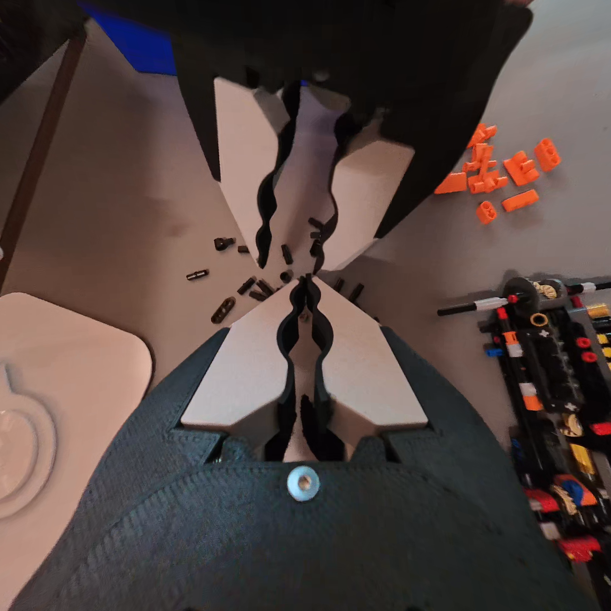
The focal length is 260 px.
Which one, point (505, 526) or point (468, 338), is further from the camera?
point (468, 338)

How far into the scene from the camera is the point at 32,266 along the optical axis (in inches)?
9.14

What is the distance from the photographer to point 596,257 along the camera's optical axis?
184 millimetres

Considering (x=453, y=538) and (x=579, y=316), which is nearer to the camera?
(x=453, y=538)

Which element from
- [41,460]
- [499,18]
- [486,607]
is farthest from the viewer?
[41,460]

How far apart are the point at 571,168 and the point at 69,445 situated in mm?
439

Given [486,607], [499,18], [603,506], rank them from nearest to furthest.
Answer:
[486,607] < [499,18] < [603,506]

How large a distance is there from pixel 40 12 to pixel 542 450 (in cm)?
56.8

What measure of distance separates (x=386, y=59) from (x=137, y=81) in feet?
1.044

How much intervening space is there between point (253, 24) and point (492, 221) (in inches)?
8.03

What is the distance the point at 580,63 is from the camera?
0.214 meters

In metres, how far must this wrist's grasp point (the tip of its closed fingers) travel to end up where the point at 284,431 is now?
0.111

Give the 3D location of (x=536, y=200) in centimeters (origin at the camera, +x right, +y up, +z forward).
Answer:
(17.2, 7.8, 19.1)

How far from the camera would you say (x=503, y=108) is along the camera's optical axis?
0.213 metres

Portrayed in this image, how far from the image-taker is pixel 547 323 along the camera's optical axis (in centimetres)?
15.1

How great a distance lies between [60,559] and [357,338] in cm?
8.2

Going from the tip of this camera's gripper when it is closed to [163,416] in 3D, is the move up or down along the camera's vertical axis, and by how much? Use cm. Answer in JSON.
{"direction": "down", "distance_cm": 4.4}

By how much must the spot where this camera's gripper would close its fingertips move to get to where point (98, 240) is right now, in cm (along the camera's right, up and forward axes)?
(-18.6, 4.3, 7.8)

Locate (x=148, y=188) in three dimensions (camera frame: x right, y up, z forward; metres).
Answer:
(-0.144, 0.108, 0.235)

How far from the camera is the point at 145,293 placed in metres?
0.216

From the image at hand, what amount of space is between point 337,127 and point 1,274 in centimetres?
32.1

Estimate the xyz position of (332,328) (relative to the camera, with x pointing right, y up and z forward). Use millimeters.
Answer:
(10, -9, 94)

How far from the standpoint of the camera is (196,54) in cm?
8.0

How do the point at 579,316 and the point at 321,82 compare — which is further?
the point at 579,316

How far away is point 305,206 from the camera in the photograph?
21.6cm

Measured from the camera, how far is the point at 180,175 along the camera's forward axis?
0.234 m

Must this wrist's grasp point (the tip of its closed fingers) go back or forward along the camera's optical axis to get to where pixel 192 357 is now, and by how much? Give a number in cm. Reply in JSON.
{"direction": "back", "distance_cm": 6.9}
